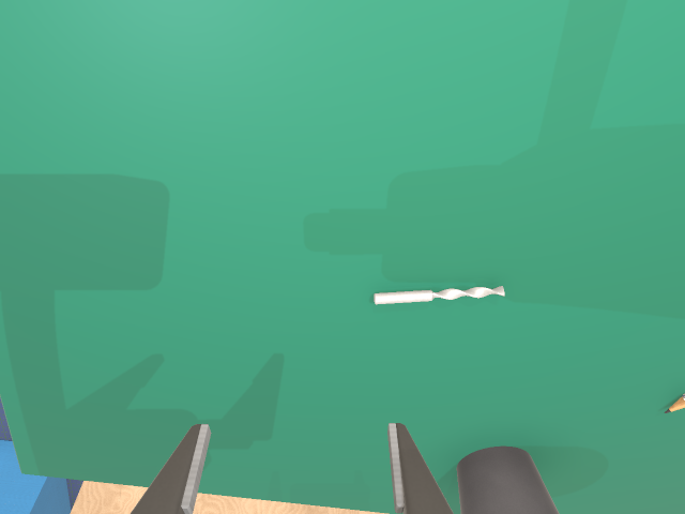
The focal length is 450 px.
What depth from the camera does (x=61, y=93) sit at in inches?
6.21

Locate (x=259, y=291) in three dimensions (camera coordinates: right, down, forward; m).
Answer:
(-0.040, 0.017, 0.219)

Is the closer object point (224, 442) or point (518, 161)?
point (518, 161)

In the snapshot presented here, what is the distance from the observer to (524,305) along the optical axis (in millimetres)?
229

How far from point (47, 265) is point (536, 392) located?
0.28 m

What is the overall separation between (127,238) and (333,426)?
7.03 inches

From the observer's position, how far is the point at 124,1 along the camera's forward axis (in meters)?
0.14

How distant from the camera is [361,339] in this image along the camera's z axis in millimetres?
243

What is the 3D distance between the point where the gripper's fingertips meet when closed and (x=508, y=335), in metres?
0.15

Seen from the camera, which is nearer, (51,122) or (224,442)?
(51,122)

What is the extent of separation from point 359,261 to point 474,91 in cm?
8.7

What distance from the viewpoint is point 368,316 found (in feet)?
0.76

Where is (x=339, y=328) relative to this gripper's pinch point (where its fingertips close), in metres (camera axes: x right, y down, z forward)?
(0.011, -0.011, 0.108)

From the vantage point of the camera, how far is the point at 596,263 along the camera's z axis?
213mm

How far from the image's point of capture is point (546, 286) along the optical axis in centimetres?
22.1

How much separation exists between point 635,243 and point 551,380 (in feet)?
0.34

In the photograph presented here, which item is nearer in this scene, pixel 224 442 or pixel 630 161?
pixel 630 161

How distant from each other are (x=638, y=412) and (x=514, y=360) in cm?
11.1

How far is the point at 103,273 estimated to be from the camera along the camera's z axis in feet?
0.69

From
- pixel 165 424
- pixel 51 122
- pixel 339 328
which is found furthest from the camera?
pixel 165 424

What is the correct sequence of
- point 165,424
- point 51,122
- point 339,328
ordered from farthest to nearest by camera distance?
point 165,424 → point 339,328 → point 51,122

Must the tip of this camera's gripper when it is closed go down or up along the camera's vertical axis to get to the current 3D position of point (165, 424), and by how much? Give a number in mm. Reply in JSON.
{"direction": "down", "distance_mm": 59}

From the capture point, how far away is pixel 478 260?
210 mm

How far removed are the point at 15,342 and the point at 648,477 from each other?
44.4 centimetres

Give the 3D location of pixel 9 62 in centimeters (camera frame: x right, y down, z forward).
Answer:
(-11.1, -6.5, 15.1)

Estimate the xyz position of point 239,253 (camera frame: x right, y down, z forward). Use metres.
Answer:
(-0.047, -0.002, 0.204)

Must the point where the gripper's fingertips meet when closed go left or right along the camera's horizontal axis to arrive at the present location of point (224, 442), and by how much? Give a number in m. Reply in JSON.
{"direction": "left", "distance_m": 0.068}
